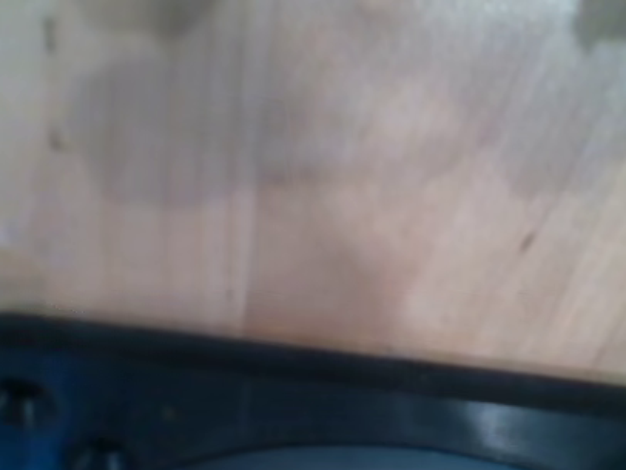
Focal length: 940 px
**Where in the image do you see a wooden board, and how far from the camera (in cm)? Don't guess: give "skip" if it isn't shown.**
(x=299, y=127), 10.8cm

